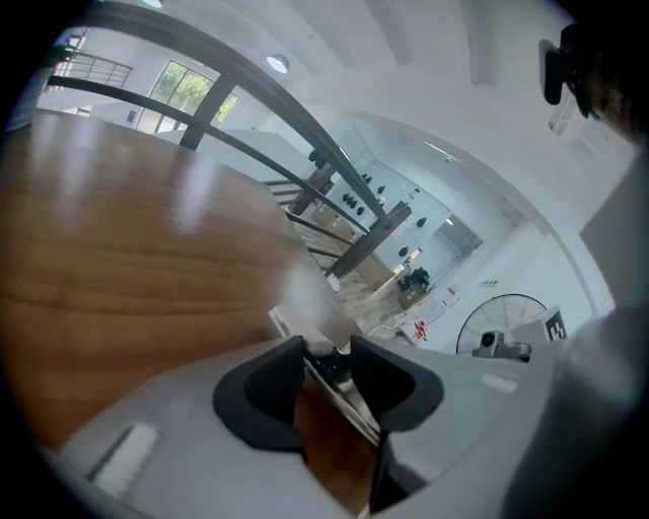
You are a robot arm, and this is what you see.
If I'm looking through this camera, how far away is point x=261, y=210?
0.28 m.
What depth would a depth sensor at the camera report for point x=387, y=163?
3.18 m.
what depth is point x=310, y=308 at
0.18 m.
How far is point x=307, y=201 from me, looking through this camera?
2.43 m.
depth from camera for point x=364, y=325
1.73 m.
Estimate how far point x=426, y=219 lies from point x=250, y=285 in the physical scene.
3.54 m.
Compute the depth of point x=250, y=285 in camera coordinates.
0.14 m.
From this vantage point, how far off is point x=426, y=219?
2.80 m.
